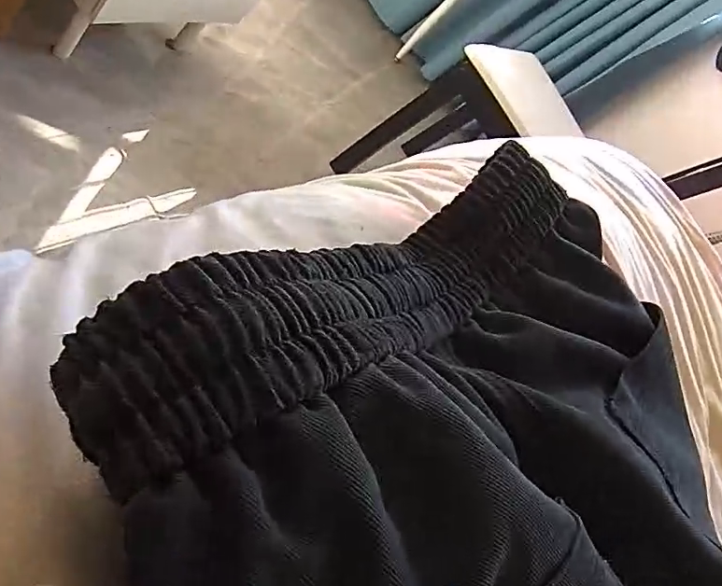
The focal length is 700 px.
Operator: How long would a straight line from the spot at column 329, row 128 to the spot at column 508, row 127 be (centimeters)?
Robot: Somewhere around 48.5 centimeters.
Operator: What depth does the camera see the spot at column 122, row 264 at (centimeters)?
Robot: Roughly 30.6 centimeters.
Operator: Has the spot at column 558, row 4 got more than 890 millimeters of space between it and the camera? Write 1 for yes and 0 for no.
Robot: 1
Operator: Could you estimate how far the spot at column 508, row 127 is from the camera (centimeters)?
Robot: 135.5 centimeters.
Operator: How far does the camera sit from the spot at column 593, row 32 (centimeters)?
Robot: The depth is 181.7 centimeters.
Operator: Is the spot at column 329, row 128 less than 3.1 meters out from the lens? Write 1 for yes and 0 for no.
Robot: 1
